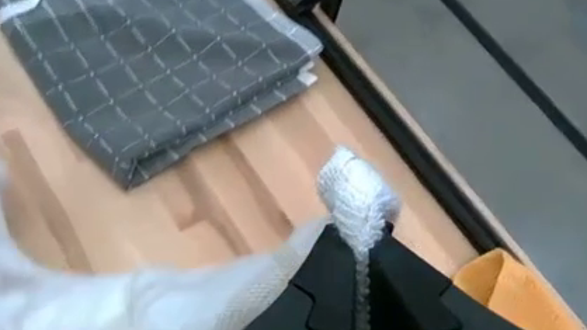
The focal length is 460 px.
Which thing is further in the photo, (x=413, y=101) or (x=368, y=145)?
(x=413, y=101)

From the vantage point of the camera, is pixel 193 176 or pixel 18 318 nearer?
pixel 18 318

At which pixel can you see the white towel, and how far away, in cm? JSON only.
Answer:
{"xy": [355, 204], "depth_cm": 10.0}

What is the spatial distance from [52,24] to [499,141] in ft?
4.525

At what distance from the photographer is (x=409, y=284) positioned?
2.87 inches

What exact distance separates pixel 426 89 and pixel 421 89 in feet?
0.050

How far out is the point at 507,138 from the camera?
1490 mm

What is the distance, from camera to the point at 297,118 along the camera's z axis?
472mm

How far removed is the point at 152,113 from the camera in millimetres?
429

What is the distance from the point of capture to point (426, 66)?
61.42 inches

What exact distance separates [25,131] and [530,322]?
1.543 ft

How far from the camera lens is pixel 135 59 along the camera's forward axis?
0.461 m

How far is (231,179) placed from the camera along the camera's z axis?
0.430 meters

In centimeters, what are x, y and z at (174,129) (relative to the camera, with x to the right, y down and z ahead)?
(-10.5, -3.1, 41.0)

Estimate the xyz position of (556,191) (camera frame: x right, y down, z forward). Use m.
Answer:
(0.854, 0.087, 1.430)

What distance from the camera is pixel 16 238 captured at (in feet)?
1.227

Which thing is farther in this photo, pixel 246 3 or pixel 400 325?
pixel 246 3

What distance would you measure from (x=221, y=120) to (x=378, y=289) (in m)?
0.368
